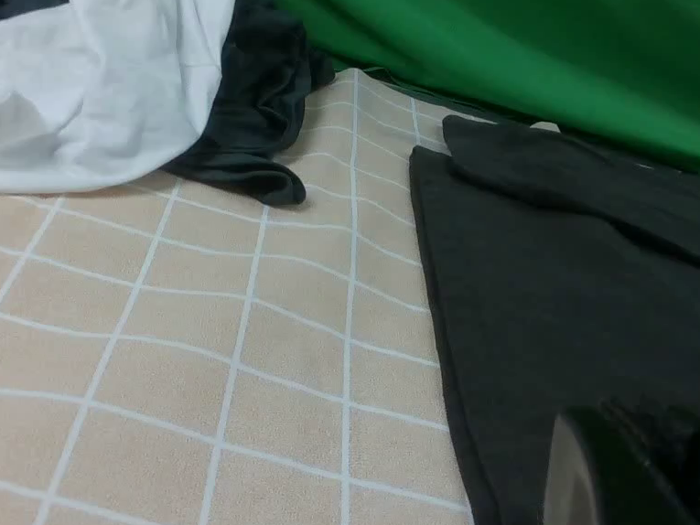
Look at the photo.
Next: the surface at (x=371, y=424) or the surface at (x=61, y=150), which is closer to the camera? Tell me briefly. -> The surface at (x=371, y=424), it seems.
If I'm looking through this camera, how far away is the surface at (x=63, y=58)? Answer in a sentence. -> It's 0.415 m away.
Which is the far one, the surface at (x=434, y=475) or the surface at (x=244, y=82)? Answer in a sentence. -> I'd go with the surface at (x=244, y=82).
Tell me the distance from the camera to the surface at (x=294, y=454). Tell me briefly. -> Roughly 0.293 m.
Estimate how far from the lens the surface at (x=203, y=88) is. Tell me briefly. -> Depth: 0.440 m.
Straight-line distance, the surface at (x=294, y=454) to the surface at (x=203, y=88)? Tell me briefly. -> Around 0.227 m.
